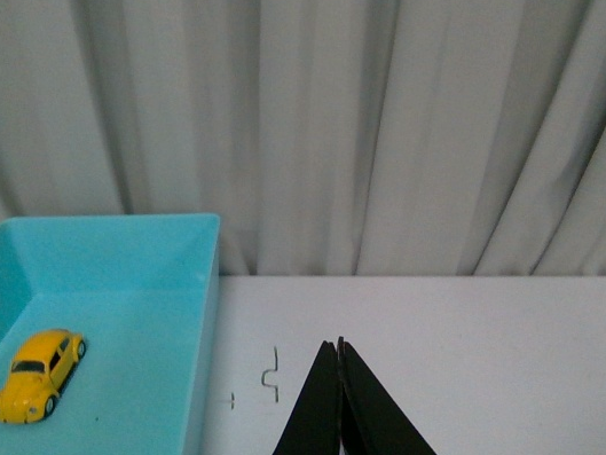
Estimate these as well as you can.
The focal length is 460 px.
I'd like to know how much farther pixel column 286, row 353 is than the yellow beetle toy at column 38, row 375 from where the camera is. (Unit: m) Answer in JSON. -> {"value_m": 0.083}
What depth would a depth sensor at the camera report for pixel column 313, row 78 (m)? Answer in JSON. -> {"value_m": 0.454}
How long would a straight line from the yellow beetle toy at column 38, row 375 to pixel column 259, row 83 be (m)? Answer in JSON. -> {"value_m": 0.341}
For pixel column 333, row 287 and pixel column 235, row 24, how much farther from the camera is the first (m)? Answer in JSON. -> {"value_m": 0.134}
Determine whether pixel column 259, row 83 is located at a distance greater than 1 m from the camera. Answer in JSON. -> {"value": false}
Looking at this photo, what's the depth of pixel column 536, row 351 (m)? Answer in JSON. -> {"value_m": 0.489}
How far off is pixel column 333, row 287 from pixel column 286, row 353 (m)? Answer in JSON. -> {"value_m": 0.129}
Give me the depth of pixel column 273, row 409. (Unit: m) Answer in JSON. -> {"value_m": 0.404}
